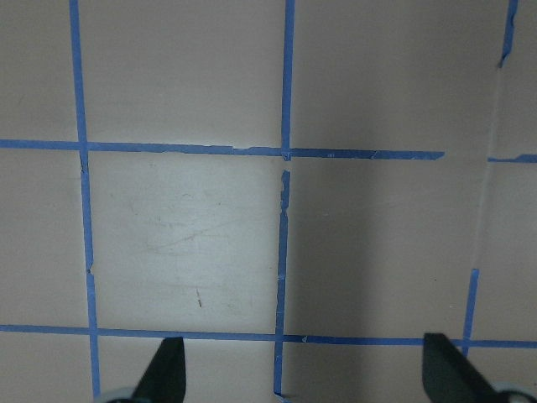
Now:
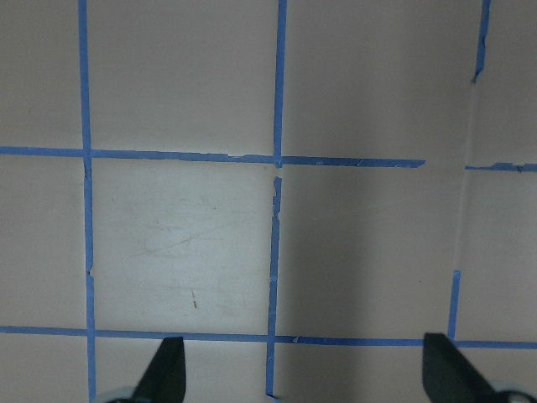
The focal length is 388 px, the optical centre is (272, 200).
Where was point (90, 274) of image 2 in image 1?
[90, 272]
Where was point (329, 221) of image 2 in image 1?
[340, 217]
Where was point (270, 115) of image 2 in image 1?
[278, 104]
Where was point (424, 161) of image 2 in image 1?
[443, 153]
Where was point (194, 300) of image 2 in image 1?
[199, 298]
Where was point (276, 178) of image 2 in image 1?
[284, 171]
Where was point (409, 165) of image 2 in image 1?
[426, 158]
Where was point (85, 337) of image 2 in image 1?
[87, 336]
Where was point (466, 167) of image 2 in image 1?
[488, 159]
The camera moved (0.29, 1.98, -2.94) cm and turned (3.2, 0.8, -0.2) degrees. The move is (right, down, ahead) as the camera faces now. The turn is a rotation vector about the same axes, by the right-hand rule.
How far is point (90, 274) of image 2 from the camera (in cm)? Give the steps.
In image 1: (90, 272)
Lens distortion: small
Corrected for the turn = (90, 272) rotated by (-3.2, -0.8, 0.2) degrees = (81, 295)
Disparity in y = 295 - 274 = 21 px
Pixels from centre = 295 - 200 = 95 px
Depth = (focal length * move down - pixels from centre * move ahead) / disparity = (388 * 1.98 - 95 * (-2.94)) / 21 = (768.24 - (-279.3)) / 21 = 1047.54 / 21 = 49.9 cm
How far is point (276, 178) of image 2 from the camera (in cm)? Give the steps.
In image 1: (284, 171)
Lens distortion: small
Corrected for the turn = (284, 171) rotated by (-3.2, -0.8, 0.2) degrees = (279, 193)
Disparity in y = 193 - 178 = 15 px
Pixels from centre = 193 - 200 = -7 px
Depth = (focal length * move down - pixels from centre * move ahead) / disparity = (388 * 1.98 - (-7) * (-2.94)) / 15 = (768.24 - 20.58) / 15 = 747.66 / 15 = 49.8 cm
